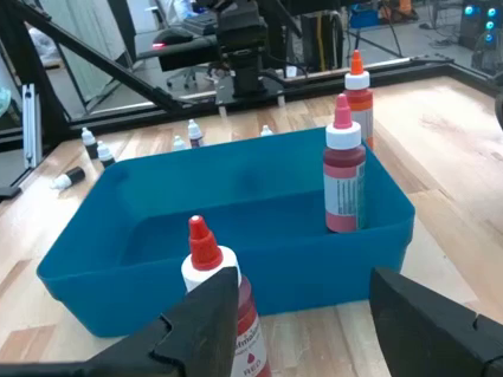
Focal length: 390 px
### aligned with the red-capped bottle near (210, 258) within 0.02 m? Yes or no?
no

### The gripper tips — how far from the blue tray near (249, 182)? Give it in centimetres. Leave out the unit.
31.0

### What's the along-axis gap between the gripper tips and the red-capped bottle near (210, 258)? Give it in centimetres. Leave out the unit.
5.0

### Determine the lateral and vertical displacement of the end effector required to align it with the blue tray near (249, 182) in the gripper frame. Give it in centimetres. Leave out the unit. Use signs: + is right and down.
(-2.8, 5.7)

